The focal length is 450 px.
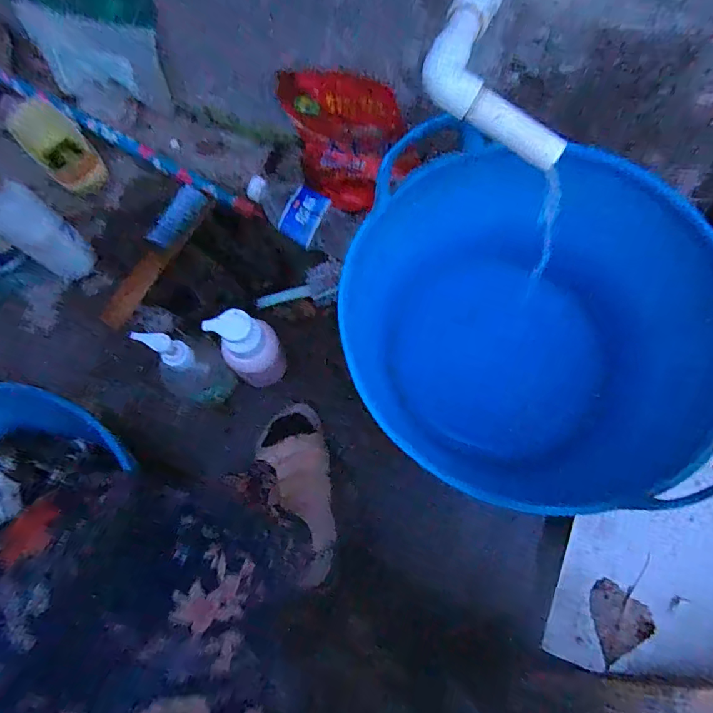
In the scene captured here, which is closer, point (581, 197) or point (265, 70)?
point (581, 197)

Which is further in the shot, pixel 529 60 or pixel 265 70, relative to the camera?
pixel 265 70

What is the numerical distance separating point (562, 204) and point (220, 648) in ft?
1.836

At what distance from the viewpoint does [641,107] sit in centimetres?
47.9

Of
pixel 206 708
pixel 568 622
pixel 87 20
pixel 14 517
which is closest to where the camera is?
pixel 206 708

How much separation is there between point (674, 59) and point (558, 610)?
0.598 meters

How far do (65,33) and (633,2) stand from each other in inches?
29.65

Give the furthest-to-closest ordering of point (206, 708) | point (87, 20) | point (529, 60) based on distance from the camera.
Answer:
point (87, 20)
point (529, 60)
point (206, 708)

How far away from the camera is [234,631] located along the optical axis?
23.4cm

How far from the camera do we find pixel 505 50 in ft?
1.587

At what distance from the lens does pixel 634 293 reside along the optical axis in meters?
0.540

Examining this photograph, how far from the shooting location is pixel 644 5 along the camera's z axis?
424 millimetres

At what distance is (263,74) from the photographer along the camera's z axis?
2.130 ft

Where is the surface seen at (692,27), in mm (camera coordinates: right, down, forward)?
(301, -293, 418)

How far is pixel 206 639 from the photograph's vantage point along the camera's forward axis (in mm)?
220

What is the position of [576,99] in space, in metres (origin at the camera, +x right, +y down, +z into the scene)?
(0.233, -0.271, 0.493)

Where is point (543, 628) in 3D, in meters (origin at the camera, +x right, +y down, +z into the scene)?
(0.227, 0.331, 0.538)

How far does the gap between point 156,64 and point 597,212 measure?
666mm

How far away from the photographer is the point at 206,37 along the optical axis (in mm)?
660

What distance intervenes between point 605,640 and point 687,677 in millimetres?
84

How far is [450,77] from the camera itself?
354 millimetres

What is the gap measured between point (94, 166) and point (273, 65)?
1.031 ft

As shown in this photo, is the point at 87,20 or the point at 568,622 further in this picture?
the point at 87,20
